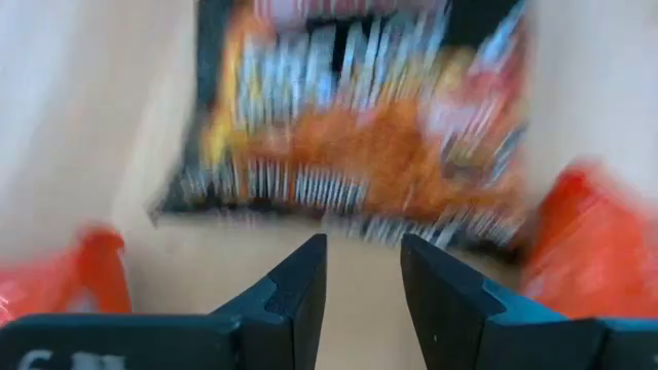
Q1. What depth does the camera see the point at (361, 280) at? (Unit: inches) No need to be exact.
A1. Around 6 in.

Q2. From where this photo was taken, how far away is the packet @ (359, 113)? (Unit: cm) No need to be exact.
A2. Around 12 cm.

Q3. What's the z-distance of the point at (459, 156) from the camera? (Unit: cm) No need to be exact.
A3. Around 12 cm.

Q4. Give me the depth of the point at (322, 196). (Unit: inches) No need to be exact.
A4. Around 5 in.

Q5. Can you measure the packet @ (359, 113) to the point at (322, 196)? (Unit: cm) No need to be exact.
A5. Around 4 cm.

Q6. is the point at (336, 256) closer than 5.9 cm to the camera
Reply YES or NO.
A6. NO.

